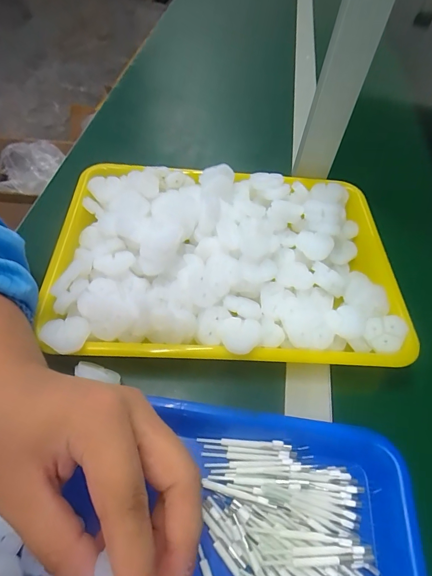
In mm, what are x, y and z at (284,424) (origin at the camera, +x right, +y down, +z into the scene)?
(51, 101, 260)

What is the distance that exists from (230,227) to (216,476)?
0.225 meters

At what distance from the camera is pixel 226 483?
0.807ft

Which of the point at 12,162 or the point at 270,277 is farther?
the point at 12,162

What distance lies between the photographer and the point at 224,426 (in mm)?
261

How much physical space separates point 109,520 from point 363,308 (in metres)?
0.278

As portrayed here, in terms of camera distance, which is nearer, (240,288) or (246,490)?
(246,490)

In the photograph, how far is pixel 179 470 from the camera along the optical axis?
0.169m

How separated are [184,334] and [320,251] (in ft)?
0.530

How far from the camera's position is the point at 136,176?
41.2 cm

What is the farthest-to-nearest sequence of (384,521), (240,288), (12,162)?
(12,162) > (240,288) > (384,521)

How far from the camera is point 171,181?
0.423 metres

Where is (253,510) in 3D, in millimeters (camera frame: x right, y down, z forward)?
(26, 152, 236)

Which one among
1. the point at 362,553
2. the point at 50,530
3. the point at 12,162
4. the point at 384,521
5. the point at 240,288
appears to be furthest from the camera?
the point at 12,162

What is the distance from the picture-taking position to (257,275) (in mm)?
337

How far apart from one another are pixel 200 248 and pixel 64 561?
0.880ft

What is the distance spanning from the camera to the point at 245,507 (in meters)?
0.236

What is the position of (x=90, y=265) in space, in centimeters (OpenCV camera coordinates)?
(-11.6, -2.0, 33.3)

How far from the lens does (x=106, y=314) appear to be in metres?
0.292

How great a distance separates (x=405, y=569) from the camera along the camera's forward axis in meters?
0.232

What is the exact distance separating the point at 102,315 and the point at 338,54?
0.404 metres

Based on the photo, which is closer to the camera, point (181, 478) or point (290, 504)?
point (181, 478)

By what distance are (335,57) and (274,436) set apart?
0.439 meters
